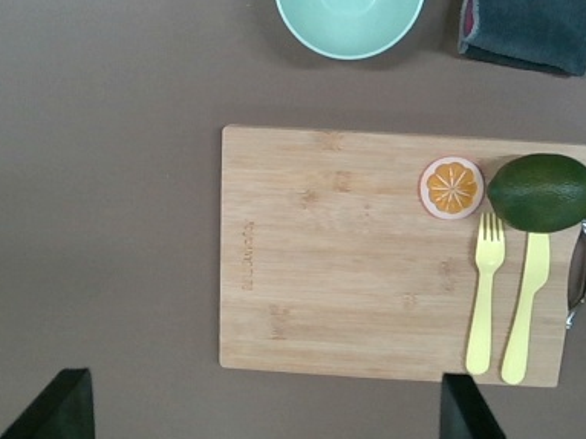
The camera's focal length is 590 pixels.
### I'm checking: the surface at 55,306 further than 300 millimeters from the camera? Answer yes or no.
Yes.

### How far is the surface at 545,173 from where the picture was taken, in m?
0.466 meters.

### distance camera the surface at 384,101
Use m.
0.524 meters.

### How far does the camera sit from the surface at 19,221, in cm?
58.3 centimeters.

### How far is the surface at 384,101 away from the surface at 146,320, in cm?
31.6 centimeters.

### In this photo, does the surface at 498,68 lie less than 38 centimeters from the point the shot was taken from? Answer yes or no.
No.

